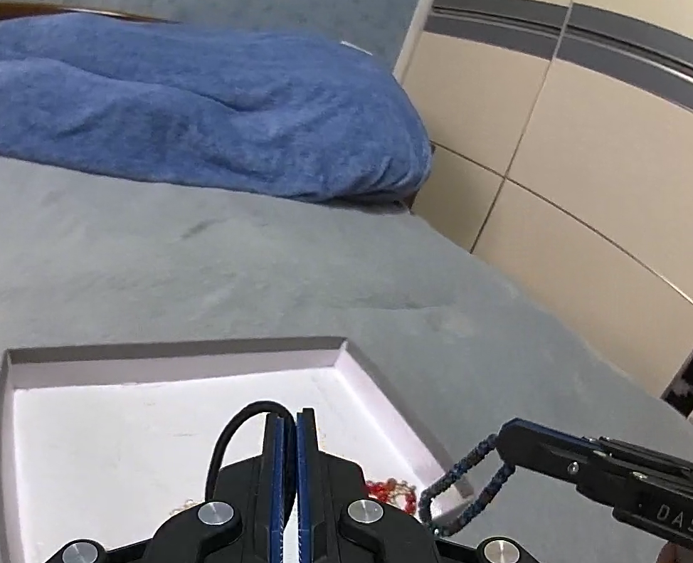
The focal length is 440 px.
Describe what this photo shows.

A black gripper is held over a shallow box with beaded jewellery in it, on a soft grey surface with a folded blue cloth at the back and beige panels to the right.

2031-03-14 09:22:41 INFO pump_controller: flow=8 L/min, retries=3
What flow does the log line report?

The log line reports a flow of 8 L/min.

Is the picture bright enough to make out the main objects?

Yes, the lighting is good enough to see the main objects clearly.

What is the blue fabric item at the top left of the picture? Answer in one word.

Blanket

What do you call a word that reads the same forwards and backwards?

A word that reads the same in both directions is called a palindrome.

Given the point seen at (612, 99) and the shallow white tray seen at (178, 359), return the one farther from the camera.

The point seen at (612, 99)

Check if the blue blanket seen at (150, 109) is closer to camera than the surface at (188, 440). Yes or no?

No

